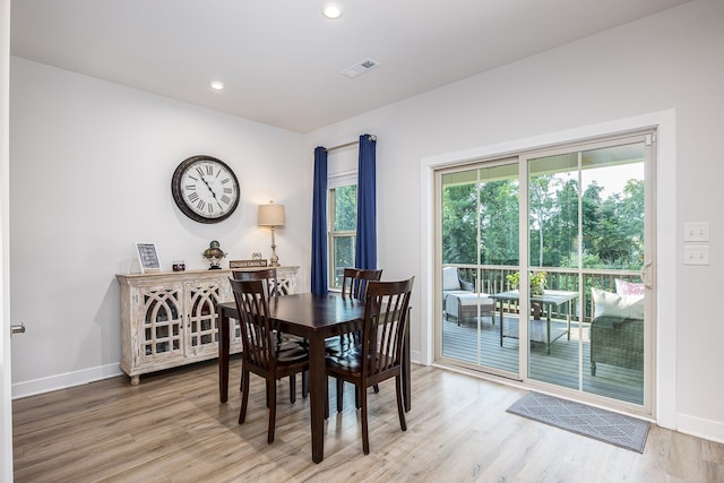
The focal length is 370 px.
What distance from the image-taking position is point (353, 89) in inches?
146

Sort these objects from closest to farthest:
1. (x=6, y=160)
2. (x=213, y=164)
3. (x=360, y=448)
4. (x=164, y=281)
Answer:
(x=6, y=160), (x=360, y=448), (x=164, y=281), (x=213, y=164)

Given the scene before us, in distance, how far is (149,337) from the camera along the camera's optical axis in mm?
3377

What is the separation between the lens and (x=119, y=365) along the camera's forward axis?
11.5 ft

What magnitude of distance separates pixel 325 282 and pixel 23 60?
3.52 metres

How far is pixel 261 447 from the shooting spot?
227 centimetres

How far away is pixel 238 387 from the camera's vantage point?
10.6 feet

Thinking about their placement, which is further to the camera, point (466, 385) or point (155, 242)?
point (155, 242)

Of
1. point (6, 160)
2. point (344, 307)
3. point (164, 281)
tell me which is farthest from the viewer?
point (164, 281)

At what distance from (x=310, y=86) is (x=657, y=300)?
3.35 metres

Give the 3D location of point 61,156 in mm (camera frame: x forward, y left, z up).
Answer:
(3262, 2664, 752)

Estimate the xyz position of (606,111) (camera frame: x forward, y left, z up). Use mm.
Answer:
(2680, -1784, 948)

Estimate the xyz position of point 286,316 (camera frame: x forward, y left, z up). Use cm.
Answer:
(244, 50, -49)

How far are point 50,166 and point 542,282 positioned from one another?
4351 mm

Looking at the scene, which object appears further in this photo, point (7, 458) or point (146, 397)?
point (146, 397)

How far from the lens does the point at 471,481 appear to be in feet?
6.32

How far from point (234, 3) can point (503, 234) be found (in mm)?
2740

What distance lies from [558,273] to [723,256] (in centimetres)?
98

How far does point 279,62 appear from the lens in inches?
124

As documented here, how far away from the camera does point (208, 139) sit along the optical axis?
4199 millimetres

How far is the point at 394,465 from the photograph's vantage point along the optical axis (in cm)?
206

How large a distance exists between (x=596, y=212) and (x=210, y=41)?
10.6 feet

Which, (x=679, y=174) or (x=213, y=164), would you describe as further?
(x=213, y=164)
